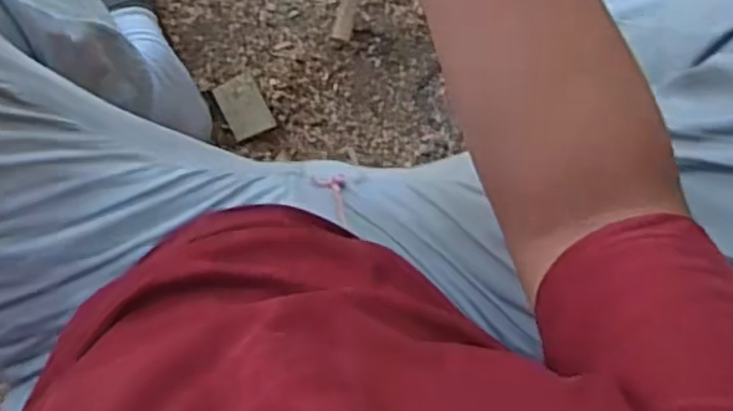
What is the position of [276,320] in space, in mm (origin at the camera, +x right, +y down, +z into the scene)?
(-40, 51, 320)

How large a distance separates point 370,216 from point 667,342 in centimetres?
25.5

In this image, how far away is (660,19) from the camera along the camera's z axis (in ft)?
1.847

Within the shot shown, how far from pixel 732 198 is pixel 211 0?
1.969 ft

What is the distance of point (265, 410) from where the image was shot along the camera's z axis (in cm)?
27.3

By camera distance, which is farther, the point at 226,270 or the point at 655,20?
the point at 655,20

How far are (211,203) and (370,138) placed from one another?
0.393 metres

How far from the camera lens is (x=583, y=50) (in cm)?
33.8

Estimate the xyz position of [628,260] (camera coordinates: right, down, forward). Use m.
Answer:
(0.112, 0.023, 0.323)

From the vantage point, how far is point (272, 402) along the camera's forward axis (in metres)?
0.276

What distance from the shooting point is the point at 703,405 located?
0.269m

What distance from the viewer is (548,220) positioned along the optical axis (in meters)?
0.367

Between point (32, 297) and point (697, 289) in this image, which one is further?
point (32, 297)

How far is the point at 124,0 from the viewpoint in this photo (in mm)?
739

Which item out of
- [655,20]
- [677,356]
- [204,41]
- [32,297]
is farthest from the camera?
[204,41]

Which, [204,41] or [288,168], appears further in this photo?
[204,41]

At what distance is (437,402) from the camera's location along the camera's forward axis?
28.3 cm

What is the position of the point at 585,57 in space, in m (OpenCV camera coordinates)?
(0.100, -0.068, 0.338)

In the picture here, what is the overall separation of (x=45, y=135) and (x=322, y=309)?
22.8 centimetres

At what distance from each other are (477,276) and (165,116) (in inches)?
14.02

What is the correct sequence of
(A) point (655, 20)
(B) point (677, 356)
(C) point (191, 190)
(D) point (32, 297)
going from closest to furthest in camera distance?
(B) point (677, 356), (D) point (32, 297), (C) point (191, 190), (A) point (655, 20)

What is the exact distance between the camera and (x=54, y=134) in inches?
17.42

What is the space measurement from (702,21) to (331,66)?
42.8cm
